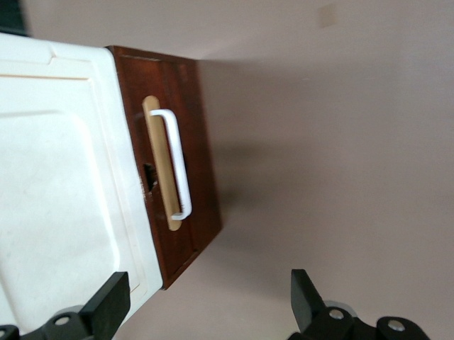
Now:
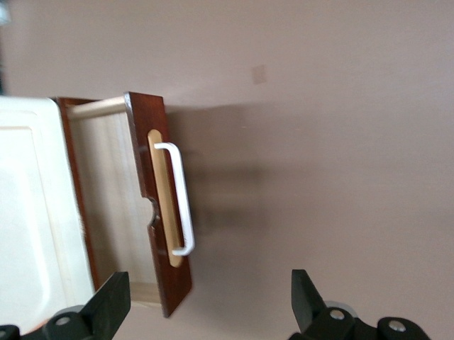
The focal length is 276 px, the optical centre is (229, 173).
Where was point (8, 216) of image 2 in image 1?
[77, 177]
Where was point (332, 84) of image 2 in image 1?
[419, 20]
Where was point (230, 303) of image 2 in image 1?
[283, 269]
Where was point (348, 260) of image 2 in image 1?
[422, 221]
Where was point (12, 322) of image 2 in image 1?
[91, 287]
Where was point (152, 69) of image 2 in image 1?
[197, 18]
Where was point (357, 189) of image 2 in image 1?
[440, 143]
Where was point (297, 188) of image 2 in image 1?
[366, 145]
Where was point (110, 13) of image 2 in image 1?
out of view
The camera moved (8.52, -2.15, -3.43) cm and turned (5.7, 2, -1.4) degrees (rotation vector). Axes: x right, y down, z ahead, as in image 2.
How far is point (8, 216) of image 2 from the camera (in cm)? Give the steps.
Match in image 1: (77, 177)
Lens distortion: small
With the camera's turn undone = (77, 177) rotated by (-5.7, -2, 1.4) degrees = (63, 201)
Disparity in x = 63 - 8 = 55 px
Pixels from centre = 63 - 229 = -166 px
Depth = (focal length × move right - pixels from centre × move ahead) / disparity = (276 × 8.52 - (-166) × (-3.43)) / 55 = (2351.52 - 569.38) / 55 = 1782.14 / 55 = 32.4 cm
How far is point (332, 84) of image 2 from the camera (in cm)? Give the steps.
Match in image 1: (419, 20)
Lens distortion: small
With the camera's turn undone = (419, 20) rotated by (-5.7, -2, 1.4) degrees = (400, 61)
Disparity in x = 400 - 332 = 68 px
Pixels from centre = 400 - 229 = 171 px
Depth = (focal length × move right - pixels from centre × move ahead) / disparity = (276 × 8.52 - 171 × (-3.43)) / 68 = (2351.52 - (-586.53)) / 68 = 2938.05 / 68 = 43.2 cm
